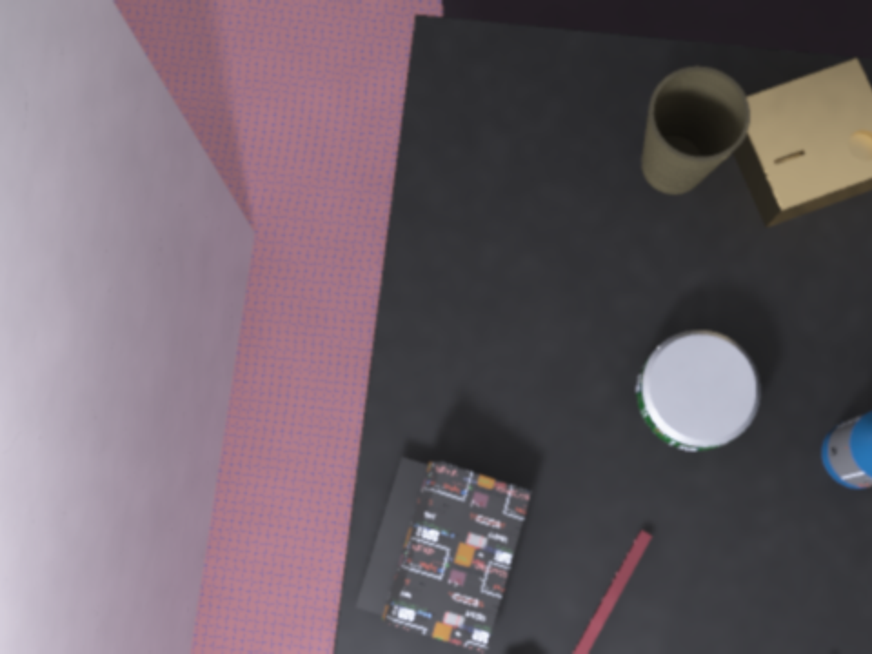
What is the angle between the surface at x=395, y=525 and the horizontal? 0 degrees
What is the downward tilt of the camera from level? 78 degrees
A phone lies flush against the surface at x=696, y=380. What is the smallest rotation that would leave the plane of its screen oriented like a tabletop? 0 degrees
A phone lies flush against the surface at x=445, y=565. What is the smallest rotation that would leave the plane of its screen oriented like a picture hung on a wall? 72 degrees
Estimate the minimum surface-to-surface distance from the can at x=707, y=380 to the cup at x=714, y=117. 4.4 in
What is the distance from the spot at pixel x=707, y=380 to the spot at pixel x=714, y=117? 7.7 in
